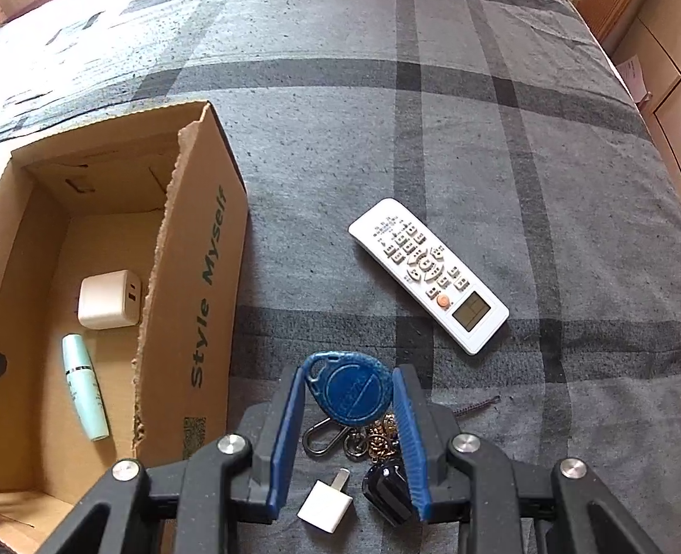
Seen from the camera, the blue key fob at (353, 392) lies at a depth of 11.6 cm.
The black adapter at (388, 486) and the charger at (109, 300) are 24.1 cm apart.
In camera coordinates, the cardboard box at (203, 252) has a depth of 20.1 cm.
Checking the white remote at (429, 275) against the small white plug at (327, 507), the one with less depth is the small white plug.
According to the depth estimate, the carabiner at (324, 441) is 23.3 cm from the camera.
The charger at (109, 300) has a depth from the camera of 23.9 cm.
